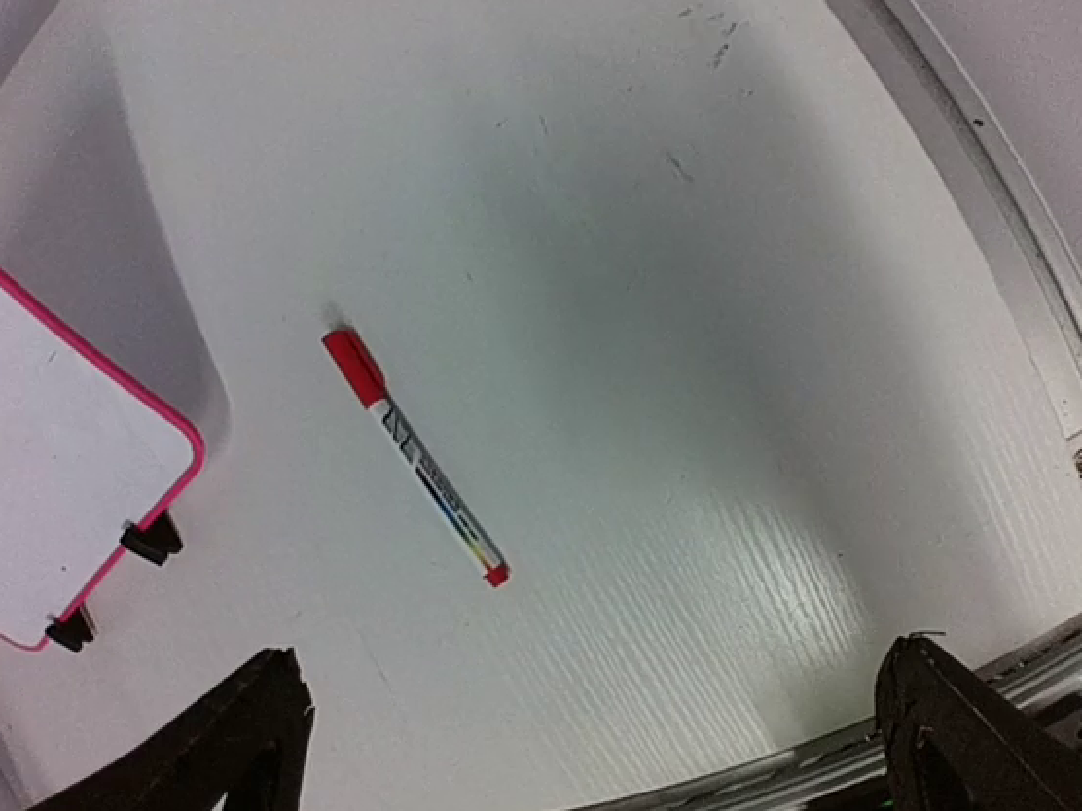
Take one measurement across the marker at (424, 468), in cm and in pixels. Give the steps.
Actual size ~ 14.5 cm
Opposite edges: (332, 326), (501, 586)
Apparent size = sqrt((501 - 332)**2 + (586 - 326)**2) = 310 px
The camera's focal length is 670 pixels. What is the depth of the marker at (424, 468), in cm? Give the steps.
Depth = focal length * actual size / apparent size = 670 * 14.5 / 310 = 31.3 cm
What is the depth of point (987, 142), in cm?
22.7
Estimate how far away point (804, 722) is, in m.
0.26
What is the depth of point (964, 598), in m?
0.24
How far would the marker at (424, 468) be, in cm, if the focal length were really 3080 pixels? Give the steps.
Depth = focal length * actual size / apparent size = 3080 * 14.5 / 310 = 144.1 cm
